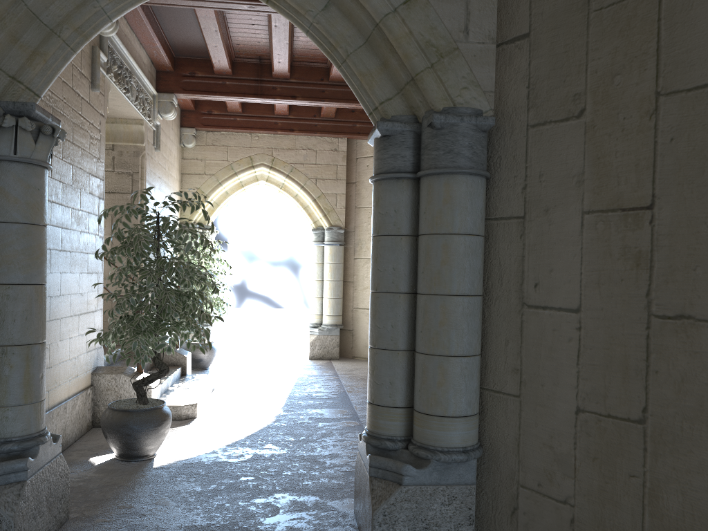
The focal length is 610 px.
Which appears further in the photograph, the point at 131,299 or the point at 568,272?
the point at 131,299

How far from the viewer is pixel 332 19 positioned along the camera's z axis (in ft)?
7.96

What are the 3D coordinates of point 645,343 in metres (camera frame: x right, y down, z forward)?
(0.91, 0.15, 1.92)

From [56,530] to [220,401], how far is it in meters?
2.75

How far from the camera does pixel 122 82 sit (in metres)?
4.88

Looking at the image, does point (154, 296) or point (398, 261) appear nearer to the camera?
point (398, 261)

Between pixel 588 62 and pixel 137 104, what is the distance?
4346 millimetres

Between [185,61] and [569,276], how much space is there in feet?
17.4

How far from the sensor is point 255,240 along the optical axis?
9.83 m

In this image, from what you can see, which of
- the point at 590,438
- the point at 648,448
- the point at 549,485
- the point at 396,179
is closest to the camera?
the point at 648,448

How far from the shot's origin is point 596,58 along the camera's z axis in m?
2.06

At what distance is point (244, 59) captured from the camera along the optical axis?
631 cm

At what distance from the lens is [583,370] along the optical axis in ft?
6.89

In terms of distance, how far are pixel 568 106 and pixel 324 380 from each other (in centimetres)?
476

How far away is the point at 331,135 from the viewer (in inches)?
314

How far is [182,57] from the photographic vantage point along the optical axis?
6.24 metres

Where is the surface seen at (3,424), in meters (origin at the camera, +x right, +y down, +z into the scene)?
(-1.32, 0.49, 2.31)

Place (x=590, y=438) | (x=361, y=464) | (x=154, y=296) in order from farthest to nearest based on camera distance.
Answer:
(x=154, y=296)
(x=361, y=464)
(x=590, y=438)

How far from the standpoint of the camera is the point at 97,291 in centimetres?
442

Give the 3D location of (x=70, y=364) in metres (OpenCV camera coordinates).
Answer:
(-1.80, 0.45, 3.90)

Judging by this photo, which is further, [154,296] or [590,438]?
[154,296]

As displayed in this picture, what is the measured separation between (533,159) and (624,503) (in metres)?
1.23

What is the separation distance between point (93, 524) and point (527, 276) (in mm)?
2132
